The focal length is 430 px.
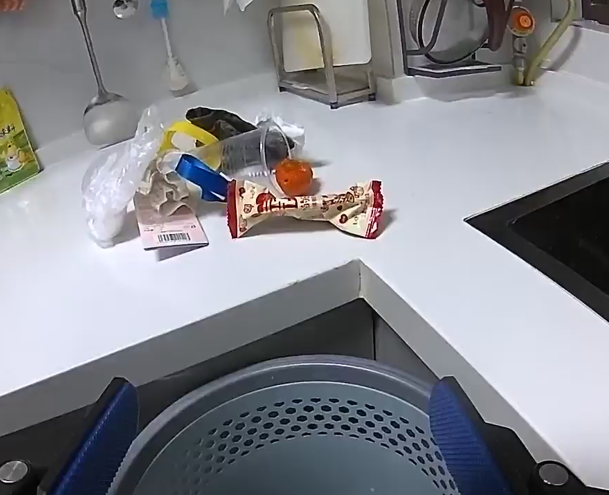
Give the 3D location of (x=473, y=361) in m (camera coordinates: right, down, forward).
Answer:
(0.091, 0.059, 0.208)

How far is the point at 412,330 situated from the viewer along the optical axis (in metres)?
0.260

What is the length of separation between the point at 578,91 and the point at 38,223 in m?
0.864

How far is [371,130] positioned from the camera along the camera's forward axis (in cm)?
53.1

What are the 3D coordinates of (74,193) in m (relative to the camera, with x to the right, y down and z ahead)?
(-0.311, -0.079, 0.518)

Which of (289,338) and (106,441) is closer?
(106,441)

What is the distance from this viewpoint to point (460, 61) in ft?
2.052

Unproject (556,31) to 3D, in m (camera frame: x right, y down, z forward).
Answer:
(0.431, -0.375, 0.564)

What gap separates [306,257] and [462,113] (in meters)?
0.397

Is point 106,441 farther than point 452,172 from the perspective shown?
No

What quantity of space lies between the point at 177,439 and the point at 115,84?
0.644 meters

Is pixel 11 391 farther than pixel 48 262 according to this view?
No

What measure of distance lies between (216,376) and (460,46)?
616mm

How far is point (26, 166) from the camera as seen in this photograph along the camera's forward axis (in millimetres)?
640

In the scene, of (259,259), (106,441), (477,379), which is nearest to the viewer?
(106,441)

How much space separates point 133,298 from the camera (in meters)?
0.297

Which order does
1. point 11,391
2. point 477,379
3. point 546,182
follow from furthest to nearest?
point 546,182 → point 11,391 → point 477,379

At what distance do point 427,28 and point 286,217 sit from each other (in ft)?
1.274

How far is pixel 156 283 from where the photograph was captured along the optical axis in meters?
0.308

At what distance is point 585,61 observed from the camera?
22.73 inches

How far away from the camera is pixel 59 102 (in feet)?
2.121

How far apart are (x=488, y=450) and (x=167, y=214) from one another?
0.345 metres

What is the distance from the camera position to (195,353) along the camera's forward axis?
0.278 metres
